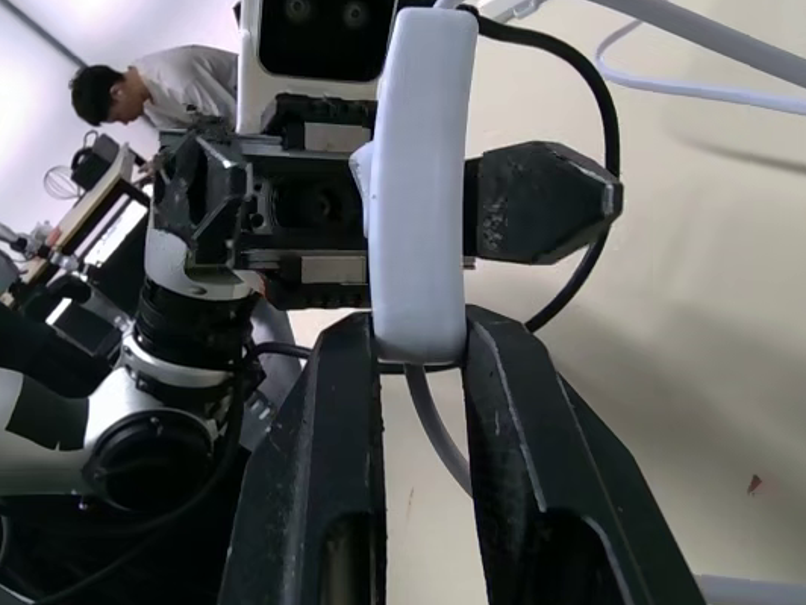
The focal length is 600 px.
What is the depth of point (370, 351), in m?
0.08
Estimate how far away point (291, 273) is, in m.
0.17
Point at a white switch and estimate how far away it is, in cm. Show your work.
Pixel: (417, 184)
Edges: (413, 364), (426, 13)
Size in the image = sqrt((426 - 413)^2 + (364 - 13)^2) = 351 px
Actual size ≈ 5.3 cm
Depth = focal length * actual size / size in the image = 600 * 5.3 / 351 = 9.1 cm
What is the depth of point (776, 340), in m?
0.22
